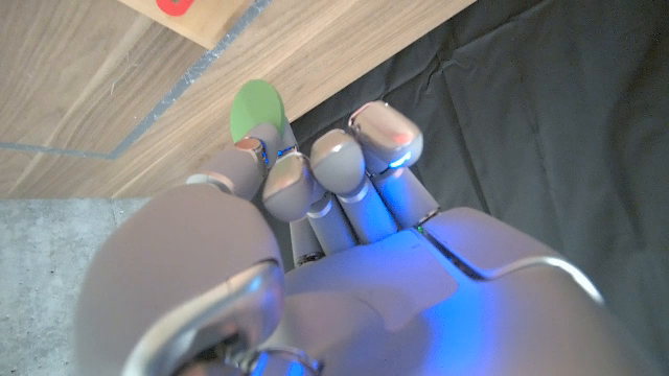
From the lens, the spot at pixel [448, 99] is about 18.6 in away.
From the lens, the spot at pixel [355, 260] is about 3.1 in away.
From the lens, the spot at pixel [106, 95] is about 13.0 in away.
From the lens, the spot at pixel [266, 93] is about 5.2 in away.
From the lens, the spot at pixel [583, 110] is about 15.7 in away.
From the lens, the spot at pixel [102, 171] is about 19.9 in away.
